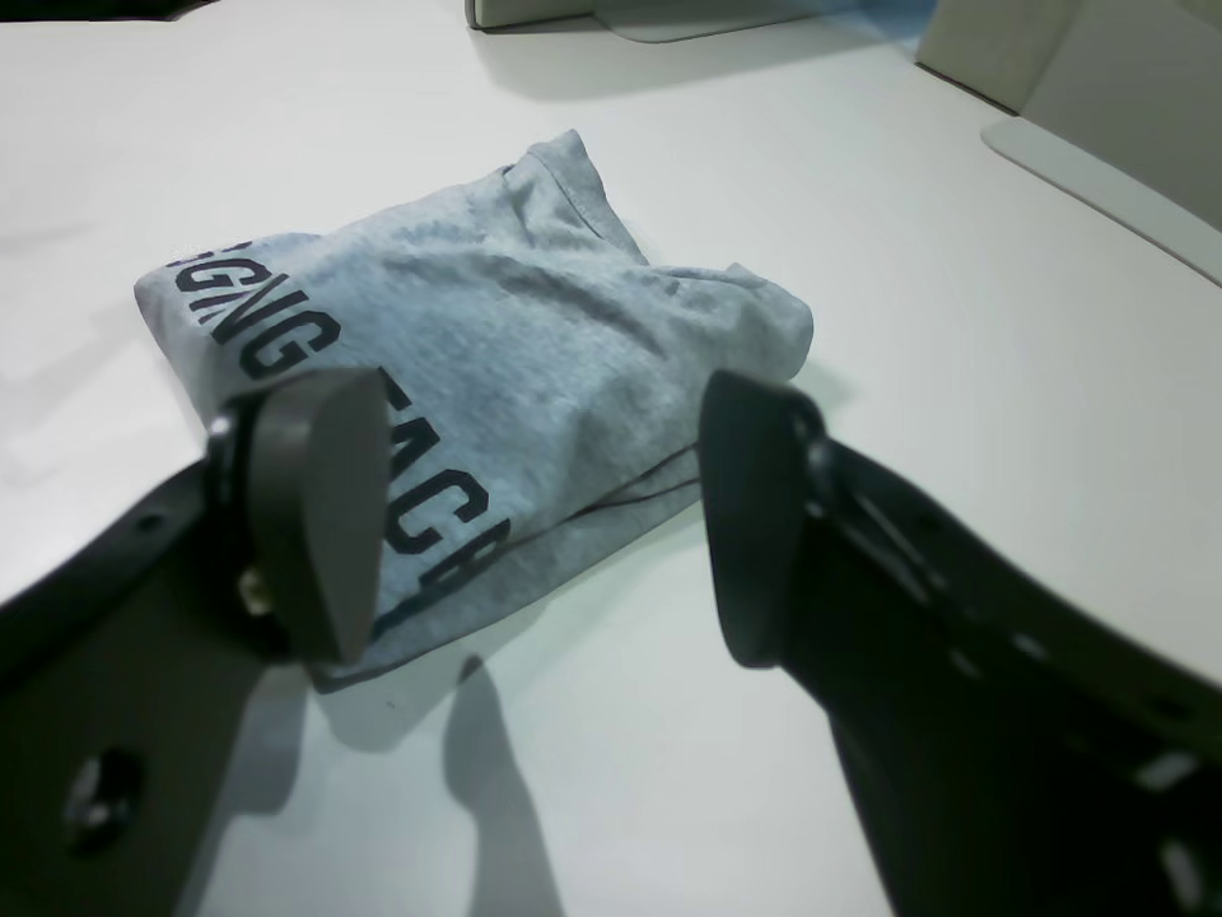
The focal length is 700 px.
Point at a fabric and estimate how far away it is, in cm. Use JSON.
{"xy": [546, 345], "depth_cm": 22.7}
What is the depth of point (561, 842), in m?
0.188
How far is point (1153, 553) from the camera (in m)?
0.268
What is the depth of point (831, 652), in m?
0.079
